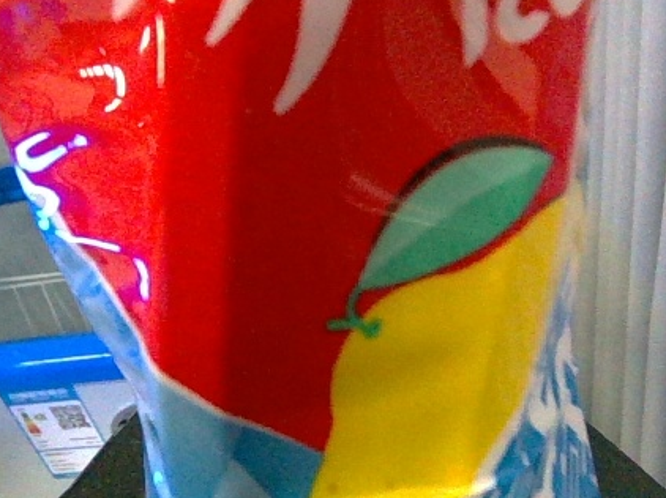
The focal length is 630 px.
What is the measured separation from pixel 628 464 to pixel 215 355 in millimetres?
50

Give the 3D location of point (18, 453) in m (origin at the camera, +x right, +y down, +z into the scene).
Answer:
(-0.274, 0.178, 0.537)

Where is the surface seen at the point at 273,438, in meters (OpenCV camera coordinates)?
(-0.006, 0.019, 0.063)

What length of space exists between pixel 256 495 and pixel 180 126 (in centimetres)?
3.8

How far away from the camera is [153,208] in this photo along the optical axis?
5.7 centimetres

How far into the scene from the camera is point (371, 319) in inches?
2.43

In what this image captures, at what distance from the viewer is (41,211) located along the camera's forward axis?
62 millimetres

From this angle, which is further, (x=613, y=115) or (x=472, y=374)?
(x=613, y=115)

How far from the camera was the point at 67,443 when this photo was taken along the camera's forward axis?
526 mm

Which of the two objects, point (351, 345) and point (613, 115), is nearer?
point (351, 345)

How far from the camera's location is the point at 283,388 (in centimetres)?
6.2

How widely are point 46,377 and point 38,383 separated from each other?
1.1 cm

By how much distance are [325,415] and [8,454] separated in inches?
22.73

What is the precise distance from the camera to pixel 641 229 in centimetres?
60.4

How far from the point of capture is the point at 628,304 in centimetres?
66.6

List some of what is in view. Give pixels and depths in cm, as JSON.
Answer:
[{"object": "drink", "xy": [305, 142], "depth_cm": 5.6}]

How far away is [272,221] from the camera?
0.058 m

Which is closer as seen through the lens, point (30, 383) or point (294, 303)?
point (294, 303)
